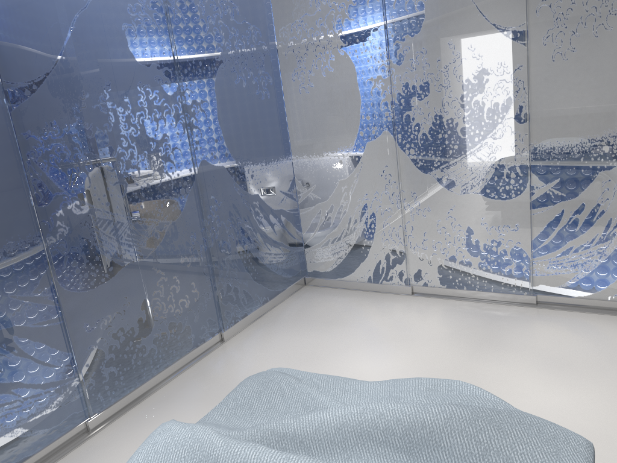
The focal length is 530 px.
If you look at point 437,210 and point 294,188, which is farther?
point 294,188

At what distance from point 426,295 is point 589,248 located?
1.13 metres

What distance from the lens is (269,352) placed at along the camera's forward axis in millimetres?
3374

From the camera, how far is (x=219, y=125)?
3498 millimetres

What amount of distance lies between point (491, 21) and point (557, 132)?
769 mm

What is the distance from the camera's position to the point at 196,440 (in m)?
1.63

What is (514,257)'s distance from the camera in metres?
3.51

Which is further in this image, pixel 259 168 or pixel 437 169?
pixel 259 168

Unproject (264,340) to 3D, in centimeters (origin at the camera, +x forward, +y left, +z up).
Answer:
(356, 29, -72)

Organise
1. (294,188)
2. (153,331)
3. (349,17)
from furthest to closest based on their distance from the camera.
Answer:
1. (294,188)
2. (349,17)
3. (153,331)

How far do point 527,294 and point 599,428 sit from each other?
1.31 metres

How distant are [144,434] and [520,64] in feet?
9.64

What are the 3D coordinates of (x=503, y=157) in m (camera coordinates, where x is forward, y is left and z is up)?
(3.37, -1.23, 0.47)

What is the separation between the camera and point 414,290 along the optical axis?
396 cm

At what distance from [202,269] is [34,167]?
4.10ft

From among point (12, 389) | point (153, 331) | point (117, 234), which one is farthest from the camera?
point (153, 331)

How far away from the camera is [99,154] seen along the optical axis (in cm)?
276

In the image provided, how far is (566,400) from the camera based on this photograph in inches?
99.5

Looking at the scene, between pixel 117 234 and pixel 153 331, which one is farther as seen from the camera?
pixel 153 331

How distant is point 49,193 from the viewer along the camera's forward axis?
2532 mm

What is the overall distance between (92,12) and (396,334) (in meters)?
2.51

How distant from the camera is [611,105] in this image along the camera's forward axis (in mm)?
3009

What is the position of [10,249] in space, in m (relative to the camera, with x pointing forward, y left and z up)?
(2.41, 1.34, -0.08)
